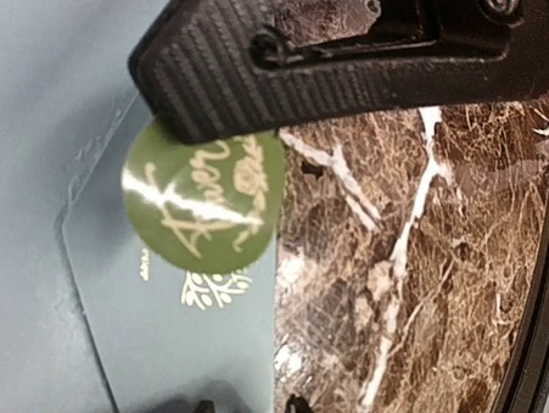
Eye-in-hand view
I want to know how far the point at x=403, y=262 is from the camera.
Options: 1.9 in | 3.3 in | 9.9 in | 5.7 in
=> 5.7 in
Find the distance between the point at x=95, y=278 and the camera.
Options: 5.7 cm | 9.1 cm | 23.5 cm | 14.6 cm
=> 9.1 cm
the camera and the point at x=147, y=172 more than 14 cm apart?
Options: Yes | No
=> No
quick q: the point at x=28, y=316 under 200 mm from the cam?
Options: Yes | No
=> Yes
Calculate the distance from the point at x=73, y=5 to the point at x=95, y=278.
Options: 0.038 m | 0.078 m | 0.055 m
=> 0.078 m
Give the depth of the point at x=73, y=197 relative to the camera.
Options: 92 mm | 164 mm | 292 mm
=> 92 mm
